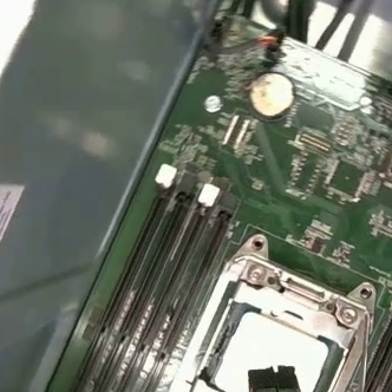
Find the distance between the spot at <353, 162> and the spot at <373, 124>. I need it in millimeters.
I get 20 mm.
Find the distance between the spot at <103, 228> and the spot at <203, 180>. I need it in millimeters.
I get 50 mm.
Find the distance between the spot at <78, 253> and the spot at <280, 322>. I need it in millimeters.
I get 93 mm.
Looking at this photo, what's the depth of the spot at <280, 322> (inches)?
Around 8.2 in.
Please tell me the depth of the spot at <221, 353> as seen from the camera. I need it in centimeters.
The camera is 21.5 cm from the spot at <221, 353>.
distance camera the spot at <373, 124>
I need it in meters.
0.215 m, roughly.
